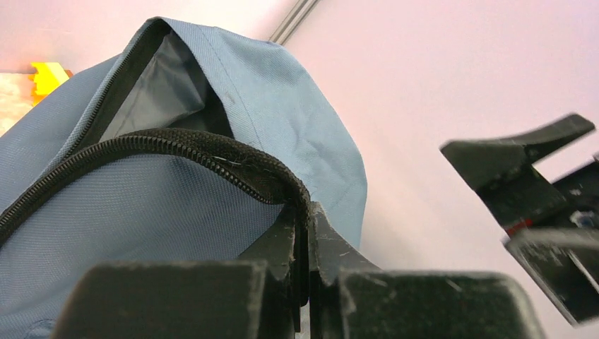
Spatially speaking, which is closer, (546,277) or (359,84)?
(546,277)

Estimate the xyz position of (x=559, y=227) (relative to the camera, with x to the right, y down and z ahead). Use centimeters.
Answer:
(20.0, 4.6, 23.7)

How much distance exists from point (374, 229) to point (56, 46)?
766mm

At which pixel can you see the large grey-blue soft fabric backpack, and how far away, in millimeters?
(176, 205), 133 millimeters

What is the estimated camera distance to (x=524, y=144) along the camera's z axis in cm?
24.5

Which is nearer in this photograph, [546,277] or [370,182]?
[546,277]

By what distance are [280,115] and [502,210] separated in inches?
8.02

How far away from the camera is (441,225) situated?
2.403 ft

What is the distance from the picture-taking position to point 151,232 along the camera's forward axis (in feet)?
0.453

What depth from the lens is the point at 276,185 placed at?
0.124 metres

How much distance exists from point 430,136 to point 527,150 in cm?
47.0

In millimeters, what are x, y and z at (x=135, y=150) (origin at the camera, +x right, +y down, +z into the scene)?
(-66, -8, 118)

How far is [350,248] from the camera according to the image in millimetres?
87

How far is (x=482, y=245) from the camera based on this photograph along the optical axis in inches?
27.41

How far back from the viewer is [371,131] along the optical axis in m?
0.768

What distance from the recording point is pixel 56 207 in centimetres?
12.9

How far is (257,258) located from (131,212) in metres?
0.082

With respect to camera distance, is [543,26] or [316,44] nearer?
[543,26]
